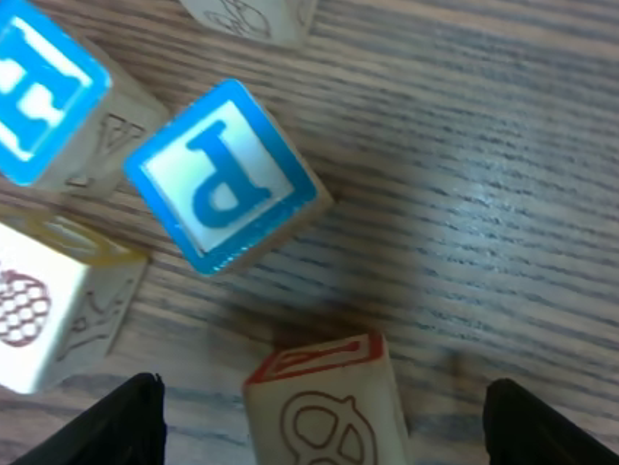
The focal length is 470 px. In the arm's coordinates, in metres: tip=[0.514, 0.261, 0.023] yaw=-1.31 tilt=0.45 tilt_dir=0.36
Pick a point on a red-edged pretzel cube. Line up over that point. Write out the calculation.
Red-edged pretzel cube: at (319, 404)
Spot straight below the gripper: (336, 402)
Gap right in the image ≈ -0.003 m
Gap up in the image ≈ 0.001 m
Image right, in the arm's axes = (cos(yaw), sin(yaw)) = (cos(-1.31), sin(-1.31)) = (0.258, -0.966)
Image up, in the arm's axes = (-sin(yaw), cos(yaw)) = (0.966, 0.258)
Move = gap right × image right + gap up × image up = -0.003 × (0.258, -0.966) + 0.001 × (0.966, 0.258) = (0.000, 0.003) m
New position = tip + move = (0.514, 0.261) + (0.000, 0.003) = (0.514, 0.264) m
Length of the move = √(0.000² + 0.003²) = 0.003 m
Lined up already (within 0.02 m)? 0.003 < 0.02, so yes
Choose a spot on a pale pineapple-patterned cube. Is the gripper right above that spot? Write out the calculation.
Pale pineapple-patterned cube: at (2, 302)
Spot straight below the gripper: (336, 402)
Gap right in the image ≈ -0.069 m
Gap up in the image ≈ 0.018 m
Image right, in the arm's axes = (cos(yaw), sin(yaw)) = (cos(-1.31), sin(-1.31)) = (0.258, -0.966)
Image up, in the arm's axes = (-sin(yaw), cos(yaw)) = (0.966, 0.258)
Move = gap right × image right + gap up × image up = -0.069 × (0.258, -0.966) + 0.018 × (0.966, 0.258) = (0.000, 0.071) m
New position = tip + move = (0.514, 0.261) + (0.000, 0.071) = (0.514, 0.332) m
Length of the move = √(0.000² + 0.071²) = 0.071 m
Lined up (within 0.02 m)? 0.071 ≥ 0.02, so no
